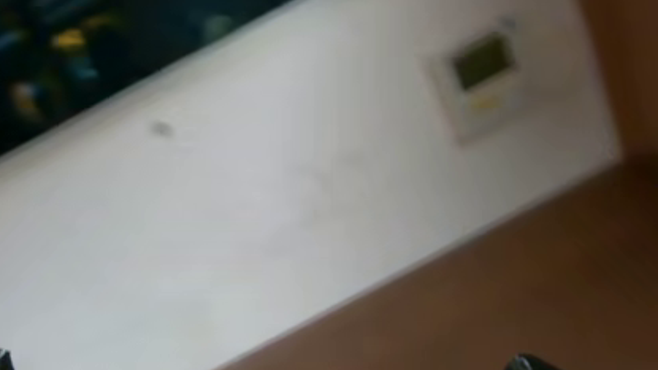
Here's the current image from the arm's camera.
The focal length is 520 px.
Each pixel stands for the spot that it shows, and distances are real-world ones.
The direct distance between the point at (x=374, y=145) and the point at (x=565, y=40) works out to 29.0 cm.
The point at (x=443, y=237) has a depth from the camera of 75.5 cm.
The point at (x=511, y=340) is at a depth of 55.0 cm.
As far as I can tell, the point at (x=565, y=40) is 73.2 cm from the camera.
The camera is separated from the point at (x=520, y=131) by 74.7 cm.
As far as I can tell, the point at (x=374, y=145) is 69.8 cm from the camera.
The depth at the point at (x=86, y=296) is 64.1 cm.
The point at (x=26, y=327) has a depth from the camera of 62.8 cm.
